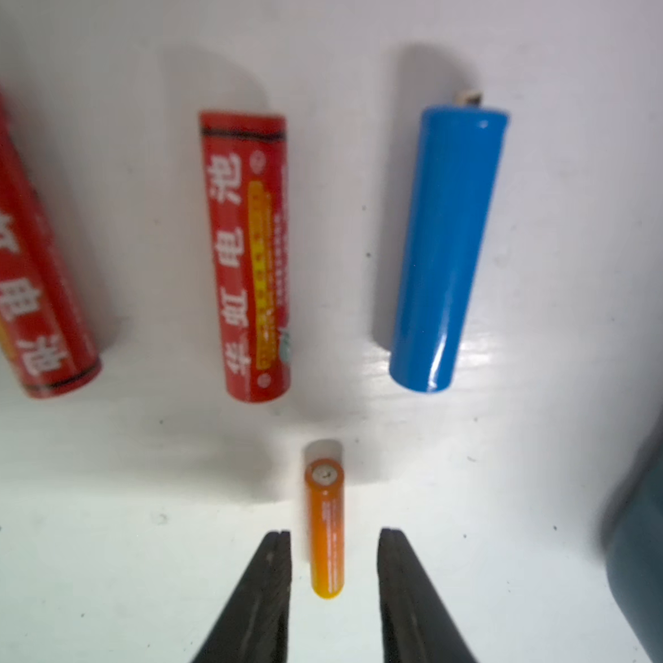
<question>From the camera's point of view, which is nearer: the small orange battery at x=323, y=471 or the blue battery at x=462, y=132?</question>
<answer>blue battery</answer>
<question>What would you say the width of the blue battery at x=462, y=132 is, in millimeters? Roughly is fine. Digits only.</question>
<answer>13</answer>
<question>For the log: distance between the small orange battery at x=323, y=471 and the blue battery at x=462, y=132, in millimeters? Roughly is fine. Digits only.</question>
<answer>75</answer>
